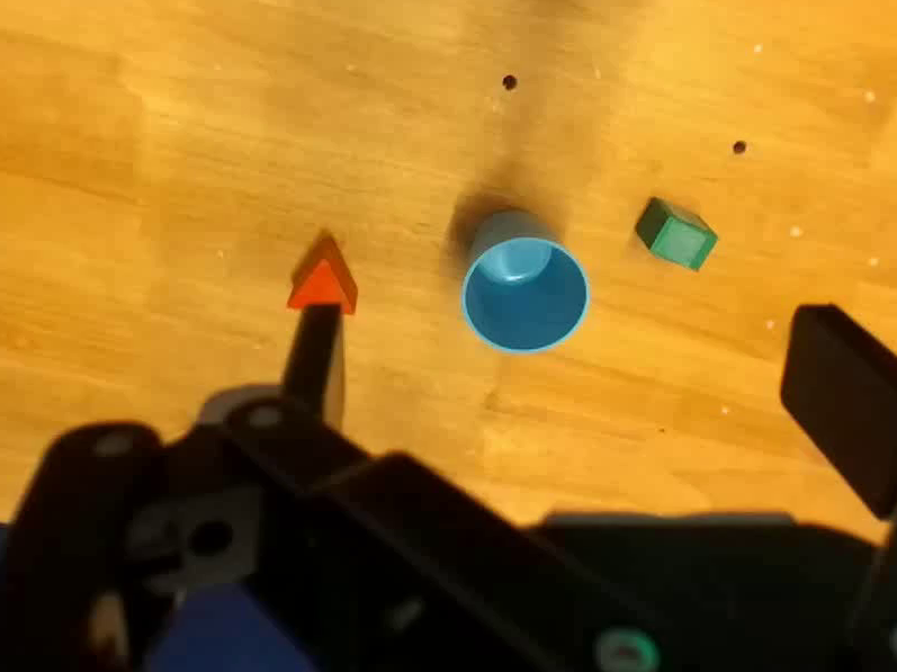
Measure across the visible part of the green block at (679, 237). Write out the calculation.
Real span ≈ 5.7 cm
Opposite edges: (639, 217), (710, 253)
Span in pixels = √((710 - 639)² + (253 - 217)²) = 80 px
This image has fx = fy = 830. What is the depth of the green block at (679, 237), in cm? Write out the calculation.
Distance = focal length · real span / span in pixels = 830 · 5.7 / 80 = 59.1 cm
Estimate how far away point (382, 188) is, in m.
0.59
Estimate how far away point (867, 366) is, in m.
0.13
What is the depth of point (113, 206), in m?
0.60
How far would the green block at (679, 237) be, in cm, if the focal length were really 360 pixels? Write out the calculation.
Distance = focal length · real span / span in pixels = 360 · 5.7 / 80 = 25.6 cm
